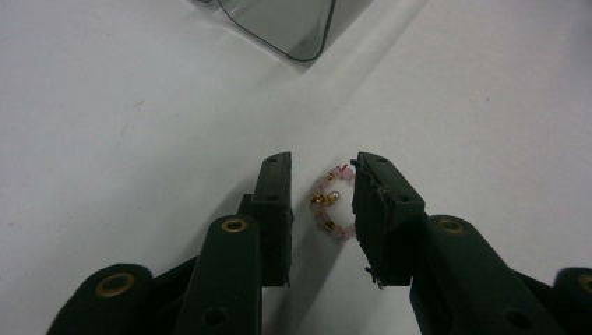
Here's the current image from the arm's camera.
Q1. does the box @ column 285, row 28 exceed 8 cm in distance from the camera
(Y/N)
A1. Y

Q2. Need to know if point column 508, row 151 is further from the camera than point column 73, row 284. (Y/N)
A2. Y

Q3. Work out which of point column 219, row 147 and point column 211, row 232 is closer to the camera.
A3. point column 211, row 232

Q4. Which is closer to where the photo was taken from, point column 447, row 13 or point column 25, row 256?
A4. point column 25, row 256

Q5. Please determine how far apart point column 25, row 256 and the box @ column 285, row 28 are. (in cm) No need to be exact. Leave out the unit.
A5. 13

Q6. Quick one: depth of point column 319, row 313? (in cm) No need to be exact. Leave out the unit.
A6. 11

